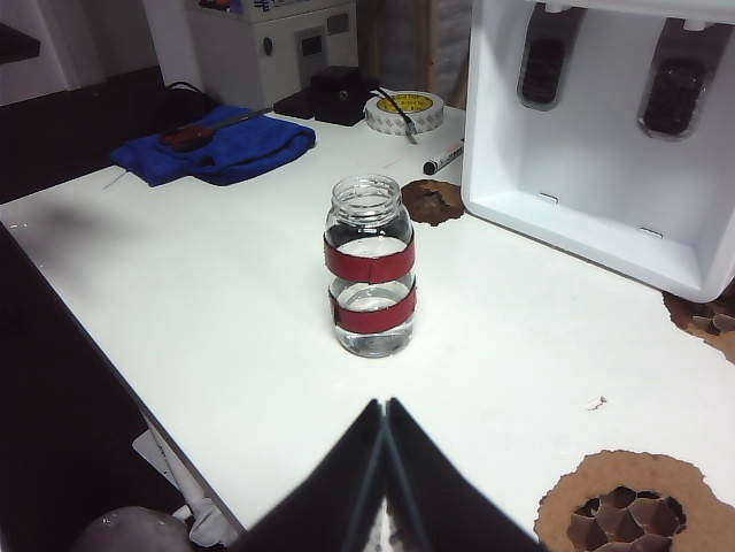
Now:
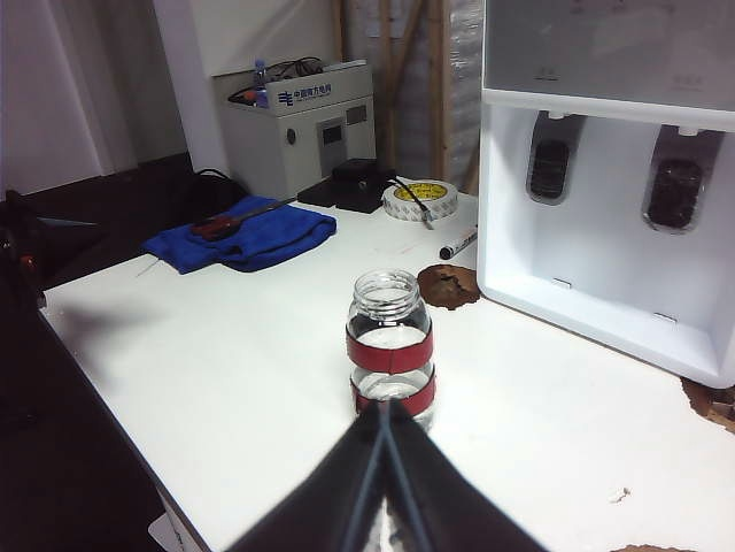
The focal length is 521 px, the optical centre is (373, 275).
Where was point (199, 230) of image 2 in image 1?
[168, 140]
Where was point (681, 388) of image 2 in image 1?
[662, 302]
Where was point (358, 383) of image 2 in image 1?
[337, 295]
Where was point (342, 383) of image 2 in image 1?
[321, 297]
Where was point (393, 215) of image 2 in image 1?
[375, 128]
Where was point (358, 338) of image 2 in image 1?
[338, 248]
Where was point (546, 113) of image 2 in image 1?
[542, 6]
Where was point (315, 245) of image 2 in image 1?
[293, 158]
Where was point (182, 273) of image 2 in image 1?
[152, 185]
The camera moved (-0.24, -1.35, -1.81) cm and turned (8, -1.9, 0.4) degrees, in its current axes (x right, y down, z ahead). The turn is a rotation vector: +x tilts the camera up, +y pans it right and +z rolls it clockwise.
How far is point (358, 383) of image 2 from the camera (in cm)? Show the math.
Match in image 1: (337, 295)
Lens distortion: small
With the camera's turn undone = (337, 295) rotated by (-8, 1.9, -0.4) degrees = (354, 369)
Parallax in y = 369 - 383 = -14 px
Pixels from centre = 369 - 275 = 94 px
Depth = (focal length * move down - pixels from centre * move ahead) / parallax = (521 * (-1.35) - 94 * (-1.81)) / (-14) = (-703.35 - (-170.14)) / (-14) = -533.21 / (-14) = 38.1 cm
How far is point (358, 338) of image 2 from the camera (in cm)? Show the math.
Match in image 1: (338, 248)
Lens distortion: small
With the camera's turn undone = (338, 248) rotated by (-8, 1.9, -0.4) degrees = (355, 321)
Parallax in y = 321 - 338 = -17 px
Pixels from centre = 321 - 275 = 46 px
Depth = (focal length * move down - pixels from centre * move ahead) / parallax = (521 * (-1.35) - 46 * (-1.81)) / (-17) = (-703.35 - (-83.26)) / (-17) = -620.09 / (-17) = 36.5 cm
